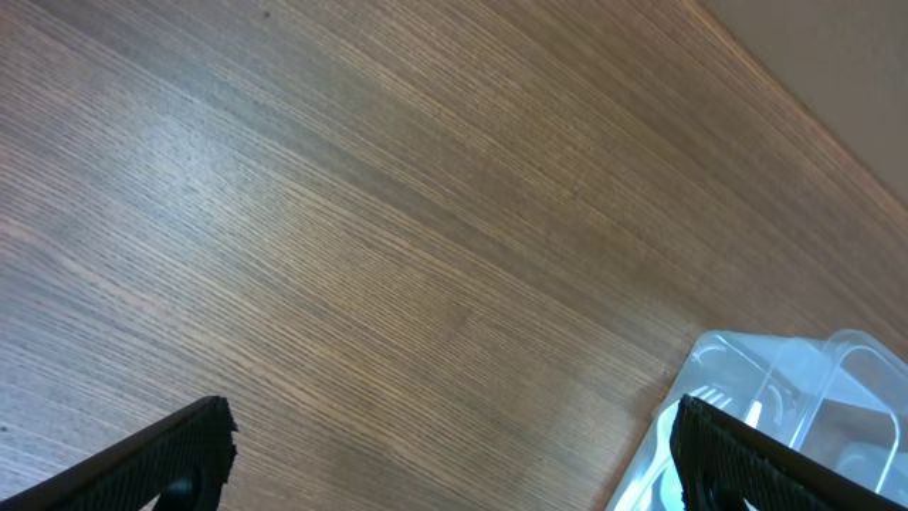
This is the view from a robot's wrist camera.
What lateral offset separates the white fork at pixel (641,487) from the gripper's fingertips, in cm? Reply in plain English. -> The left-right offset of the white fork at pixel (641,487) with respect to the end effector is 12.9 cm right.
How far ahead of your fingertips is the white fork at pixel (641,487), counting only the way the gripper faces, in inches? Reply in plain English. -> The remaining forward travel before the fingers are even with the white fork at pixel (641,487) is 5.6 in.
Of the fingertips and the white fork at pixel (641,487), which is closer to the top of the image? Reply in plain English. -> The fingertips are nearer the top of the image than the white fork at pixel (641,487).
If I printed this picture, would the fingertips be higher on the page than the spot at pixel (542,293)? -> No.
